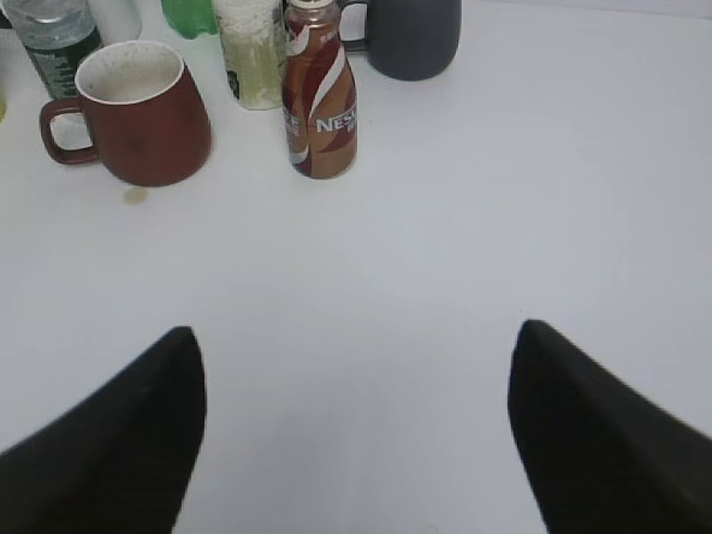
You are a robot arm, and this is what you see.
### Estimate depth: pixel (239,223). (Unit: m) Reply in plain English.
It's 0.450 m away.

### Tell me how far into the scene pixel (306,397) sits, measured from the camera. (Unit: m) Reply in plain English.
0.369 m from the camera.

### What's the z-distance of pixel (481,262) from the camera (m)? Reply in plain English.
0.424 m, roughly.

### Report the point-to-point distance between pixel (239,223) and pixel (487,176). (Unit: m) Reply in plain English.
They're about 0.200 m apart.

### Depth to pixel (604,322), please. (Unit: m) Reply in plain English.
0.395 m from the camera.

### How far off is pixel (301,410) from whoever took this picture (m)? Reply in plain English.
It's about 0.365 m away.

